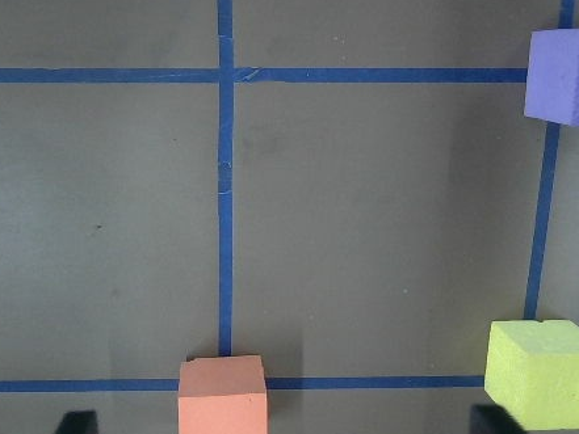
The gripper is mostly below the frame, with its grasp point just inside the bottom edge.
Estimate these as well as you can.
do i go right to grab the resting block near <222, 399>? No.
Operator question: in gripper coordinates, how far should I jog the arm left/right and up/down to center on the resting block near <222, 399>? 23 millimetres to the left / 102 millimetres down.
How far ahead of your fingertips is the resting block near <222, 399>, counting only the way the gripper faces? 247 millimetres.
